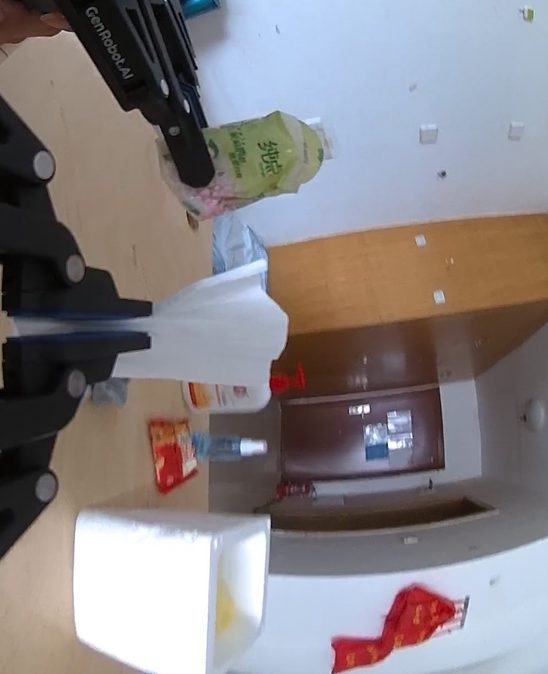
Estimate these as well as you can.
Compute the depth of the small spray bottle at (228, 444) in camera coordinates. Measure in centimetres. ~52.1 centimetres
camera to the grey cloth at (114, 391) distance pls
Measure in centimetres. ~33.7 centimetres
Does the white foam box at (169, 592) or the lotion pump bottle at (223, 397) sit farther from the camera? the lotion pump bottle
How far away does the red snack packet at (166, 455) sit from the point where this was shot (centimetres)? ~43.3 centimetres
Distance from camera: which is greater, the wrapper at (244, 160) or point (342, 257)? point (342, 257)
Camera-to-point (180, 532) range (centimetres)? ~24.1 centimetres
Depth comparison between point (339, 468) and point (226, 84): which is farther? point (339, 468)
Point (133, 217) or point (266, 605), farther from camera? point (266, 605)
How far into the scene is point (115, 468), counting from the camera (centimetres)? ~35.0 centimetres
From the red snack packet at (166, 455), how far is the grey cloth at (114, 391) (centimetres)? ~14.6 centimetres
